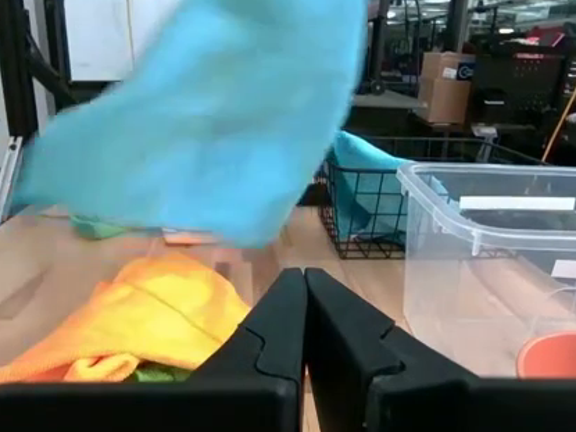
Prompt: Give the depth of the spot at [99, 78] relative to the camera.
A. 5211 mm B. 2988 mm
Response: B.

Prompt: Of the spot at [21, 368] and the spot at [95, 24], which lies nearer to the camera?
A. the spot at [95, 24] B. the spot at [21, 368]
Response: B.

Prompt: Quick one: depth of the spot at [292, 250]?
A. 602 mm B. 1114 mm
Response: A.

